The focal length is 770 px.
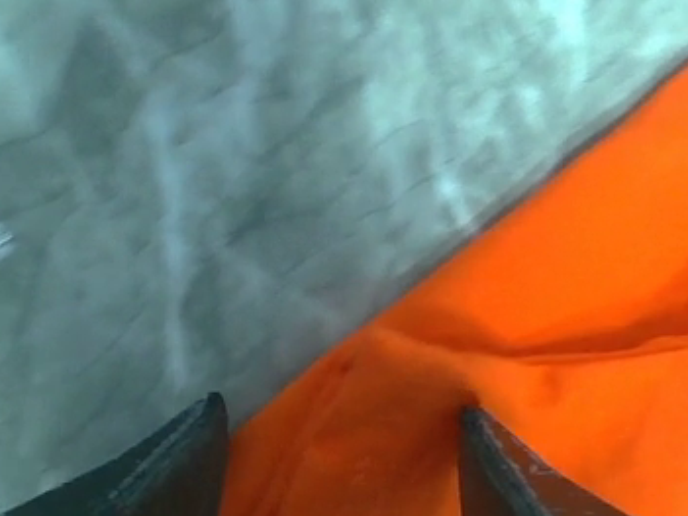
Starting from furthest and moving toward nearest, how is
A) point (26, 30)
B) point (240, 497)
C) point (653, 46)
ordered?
point (653, 46) → point (240, 497) → point (26, 30)

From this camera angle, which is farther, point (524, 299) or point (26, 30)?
point (524, 299)

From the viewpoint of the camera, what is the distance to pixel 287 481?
0.14m

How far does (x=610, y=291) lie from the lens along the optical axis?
170mm

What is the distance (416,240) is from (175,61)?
0.191 ft

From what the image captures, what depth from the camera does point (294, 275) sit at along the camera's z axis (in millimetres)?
153

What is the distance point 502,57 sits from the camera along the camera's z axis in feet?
0.52

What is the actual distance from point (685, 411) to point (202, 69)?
12.0 centimetres

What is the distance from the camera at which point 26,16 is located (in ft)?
0.42

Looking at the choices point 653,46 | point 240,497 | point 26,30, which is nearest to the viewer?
point 26,30

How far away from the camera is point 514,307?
163 millimetres

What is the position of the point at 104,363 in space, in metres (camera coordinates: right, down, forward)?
(-0.045, 0.020, 0.144)

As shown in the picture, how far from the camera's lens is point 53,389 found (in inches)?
5.57

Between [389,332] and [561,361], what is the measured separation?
0.04 meters

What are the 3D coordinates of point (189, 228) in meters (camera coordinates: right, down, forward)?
(-0.028, -0.005, 0.144)

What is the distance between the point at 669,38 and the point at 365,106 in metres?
0.07

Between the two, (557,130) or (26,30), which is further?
(557,130)

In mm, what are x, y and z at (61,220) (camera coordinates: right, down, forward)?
(-49, -6, 136)

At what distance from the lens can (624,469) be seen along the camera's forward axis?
6.22 inches

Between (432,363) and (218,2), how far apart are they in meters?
0.07

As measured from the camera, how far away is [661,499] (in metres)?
0.16

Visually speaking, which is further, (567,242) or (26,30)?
(567,242)

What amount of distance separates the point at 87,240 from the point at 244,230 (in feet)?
0.09
